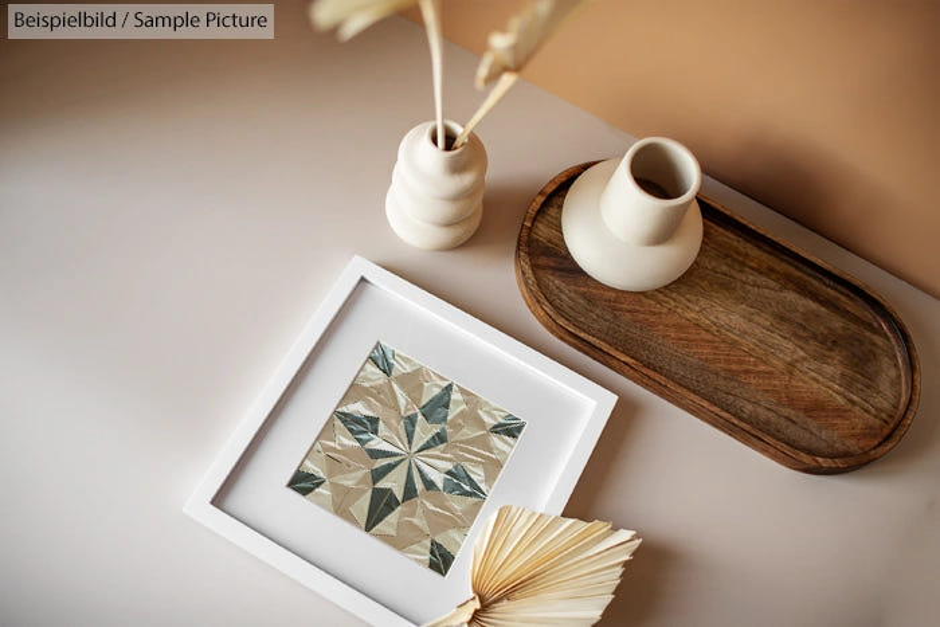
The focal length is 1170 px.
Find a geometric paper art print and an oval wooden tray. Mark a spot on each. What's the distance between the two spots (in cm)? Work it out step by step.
Geometric paper art print: at (408, 458), depth: about 90.0 cm
Oval wooden tray: at (737, 337), depth: about 93.7 cm
Offset across the image: about 27.7 cm
Depth offset = 93.7 - 90.0 = 3.7 cm
Total distance = sqrt(offset across the image^2 + depth offset^2) = sqrt(27.7^2 + 3.7^2) = 27.9 cm
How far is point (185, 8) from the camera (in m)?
1.008
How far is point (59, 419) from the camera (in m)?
0.902
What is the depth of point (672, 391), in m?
0.919
